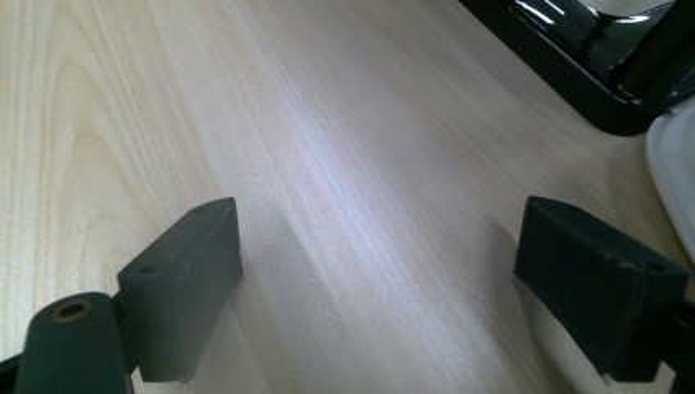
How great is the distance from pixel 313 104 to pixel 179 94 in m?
0.053

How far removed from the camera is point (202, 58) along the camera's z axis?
147mm

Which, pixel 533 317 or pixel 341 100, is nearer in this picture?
pixel 533 317

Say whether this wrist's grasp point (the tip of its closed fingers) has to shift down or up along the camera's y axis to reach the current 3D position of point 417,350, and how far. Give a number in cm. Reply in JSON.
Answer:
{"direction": "down", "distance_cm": 3.3}

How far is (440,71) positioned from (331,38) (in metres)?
0.048

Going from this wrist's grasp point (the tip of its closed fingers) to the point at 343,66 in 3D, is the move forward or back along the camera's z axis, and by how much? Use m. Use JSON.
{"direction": "forward", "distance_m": 0.030}

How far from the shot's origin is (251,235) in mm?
108

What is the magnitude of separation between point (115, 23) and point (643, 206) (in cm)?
21.8

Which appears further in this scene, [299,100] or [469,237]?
[299,100]

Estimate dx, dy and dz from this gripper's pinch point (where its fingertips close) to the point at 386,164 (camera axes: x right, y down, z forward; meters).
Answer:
(0.004, -0.017, 0.007)

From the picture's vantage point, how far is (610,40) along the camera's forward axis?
0.410 feet

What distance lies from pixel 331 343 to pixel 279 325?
0.015 m

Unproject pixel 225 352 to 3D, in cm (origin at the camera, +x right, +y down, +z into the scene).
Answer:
(-3.2, 4.1, 9.3)

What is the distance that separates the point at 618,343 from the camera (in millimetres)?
61

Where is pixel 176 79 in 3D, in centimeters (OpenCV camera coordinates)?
(-6.8, -4.6, 14.1)

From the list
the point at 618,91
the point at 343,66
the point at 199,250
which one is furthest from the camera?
the point at 343,66

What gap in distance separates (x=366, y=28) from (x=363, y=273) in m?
0.107

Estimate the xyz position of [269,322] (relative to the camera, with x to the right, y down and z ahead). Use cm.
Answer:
(-2.1, 3.4, 9.6)

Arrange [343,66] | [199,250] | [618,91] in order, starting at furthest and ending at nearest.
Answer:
[343,66] → [618,91] → [199,250]

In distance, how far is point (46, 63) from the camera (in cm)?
14.7

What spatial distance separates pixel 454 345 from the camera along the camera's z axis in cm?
9.2

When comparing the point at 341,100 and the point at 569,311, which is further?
the point at 341,100

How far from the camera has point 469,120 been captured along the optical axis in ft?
0.419

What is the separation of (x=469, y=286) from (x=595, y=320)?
0.036 metres

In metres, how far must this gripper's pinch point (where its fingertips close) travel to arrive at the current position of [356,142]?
0.029

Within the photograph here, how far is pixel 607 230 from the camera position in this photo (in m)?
0.070

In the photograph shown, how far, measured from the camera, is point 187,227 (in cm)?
7.5
